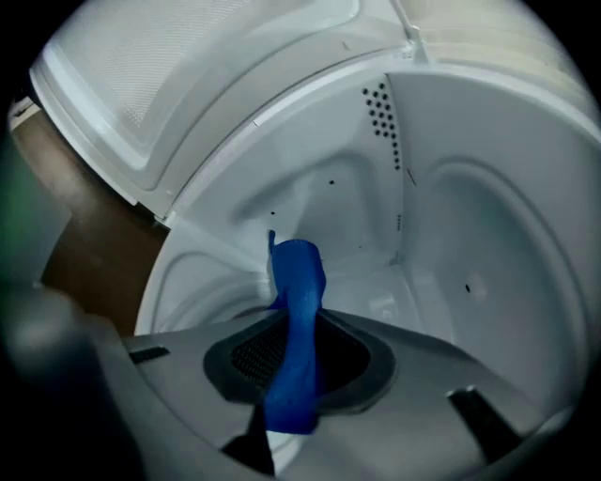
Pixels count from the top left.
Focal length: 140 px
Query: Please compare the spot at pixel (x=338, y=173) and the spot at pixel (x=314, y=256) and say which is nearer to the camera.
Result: The spot at pixel (x=338, y=173)
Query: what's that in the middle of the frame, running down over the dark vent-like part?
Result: a blue piece of fabric
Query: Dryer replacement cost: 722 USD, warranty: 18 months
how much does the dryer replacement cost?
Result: It costs 722 USD.
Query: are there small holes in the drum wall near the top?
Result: Yes, there's a cluster of small dark holes there.
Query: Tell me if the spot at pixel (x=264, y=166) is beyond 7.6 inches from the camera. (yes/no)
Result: No
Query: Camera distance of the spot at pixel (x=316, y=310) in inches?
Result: Roughly 3.9 inches
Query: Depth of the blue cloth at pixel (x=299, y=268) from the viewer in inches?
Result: Roughly 4.4 inches
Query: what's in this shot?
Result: A wrist or gripper camera view into a white appliance drum, with a blue piece of fabric in the middle above the grey gripper.
